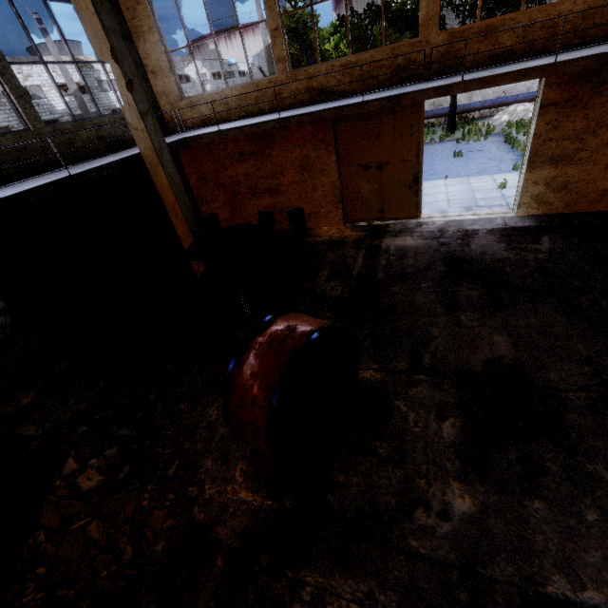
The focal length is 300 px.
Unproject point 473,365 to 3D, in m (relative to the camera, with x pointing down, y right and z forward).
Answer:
(1.10, 3.05, 5.47)

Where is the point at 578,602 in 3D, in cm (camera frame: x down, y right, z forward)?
(295, 271, 301)

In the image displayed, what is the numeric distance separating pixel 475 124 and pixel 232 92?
2004 cm

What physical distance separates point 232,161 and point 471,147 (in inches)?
612

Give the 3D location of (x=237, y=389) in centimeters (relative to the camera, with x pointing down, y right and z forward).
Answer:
(108, -85, 385)

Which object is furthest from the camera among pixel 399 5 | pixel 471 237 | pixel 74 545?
pixel 399 5

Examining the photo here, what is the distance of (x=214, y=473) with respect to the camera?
4770mm

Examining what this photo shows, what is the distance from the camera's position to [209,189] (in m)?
12.5

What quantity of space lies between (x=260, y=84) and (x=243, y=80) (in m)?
58.9

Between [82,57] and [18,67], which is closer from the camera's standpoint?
[18,67]

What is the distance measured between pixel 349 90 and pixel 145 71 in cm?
709

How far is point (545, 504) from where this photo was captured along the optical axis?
367cm

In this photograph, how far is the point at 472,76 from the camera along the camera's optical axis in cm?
663

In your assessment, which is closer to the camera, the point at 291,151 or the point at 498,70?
the point at 498,70

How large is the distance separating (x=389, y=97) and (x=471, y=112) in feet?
85.4

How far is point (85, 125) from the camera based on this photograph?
860 cm

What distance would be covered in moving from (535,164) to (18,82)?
13.6 m

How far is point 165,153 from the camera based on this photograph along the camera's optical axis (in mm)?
7453

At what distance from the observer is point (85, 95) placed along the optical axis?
99.0 ft

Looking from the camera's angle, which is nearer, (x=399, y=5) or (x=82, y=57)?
(x=399, y=5)

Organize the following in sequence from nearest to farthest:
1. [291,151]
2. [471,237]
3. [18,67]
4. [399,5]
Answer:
[471,237], [291,151], [399,5], [18,67]

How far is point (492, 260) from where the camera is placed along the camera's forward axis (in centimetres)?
797

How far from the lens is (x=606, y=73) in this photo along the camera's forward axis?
730cm
